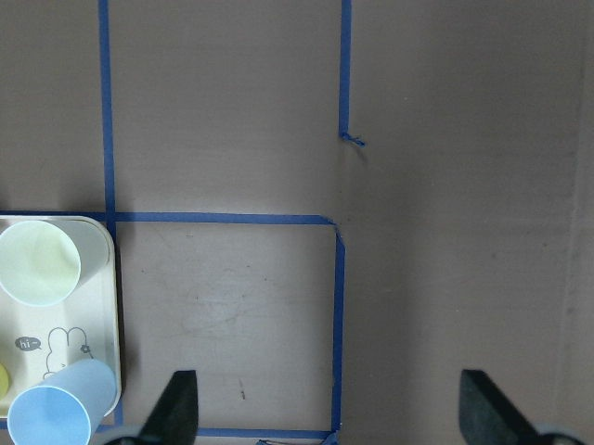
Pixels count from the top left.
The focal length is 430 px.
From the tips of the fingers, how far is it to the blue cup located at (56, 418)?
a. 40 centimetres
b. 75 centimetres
a
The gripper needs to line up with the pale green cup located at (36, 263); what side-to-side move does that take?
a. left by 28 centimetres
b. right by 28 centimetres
a
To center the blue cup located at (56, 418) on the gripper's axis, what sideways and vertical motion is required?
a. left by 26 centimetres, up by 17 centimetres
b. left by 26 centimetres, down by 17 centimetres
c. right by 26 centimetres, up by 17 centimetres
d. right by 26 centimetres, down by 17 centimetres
b
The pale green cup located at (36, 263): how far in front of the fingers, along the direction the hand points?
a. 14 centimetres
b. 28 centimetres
b
